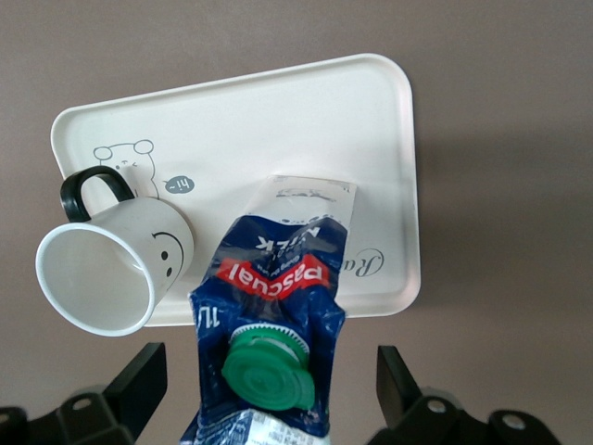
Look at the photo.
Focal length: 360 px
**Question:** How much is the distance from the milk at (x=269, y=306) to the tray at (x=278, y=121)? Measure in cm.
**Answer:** About 18.7 cm

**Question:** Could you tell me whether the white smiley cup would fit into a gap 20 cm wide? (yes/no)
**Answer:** Yes

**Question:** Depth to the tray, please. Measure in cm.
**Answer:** About 28.8 cm

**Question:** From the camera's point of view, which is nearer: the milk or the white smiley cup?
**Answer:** The milk

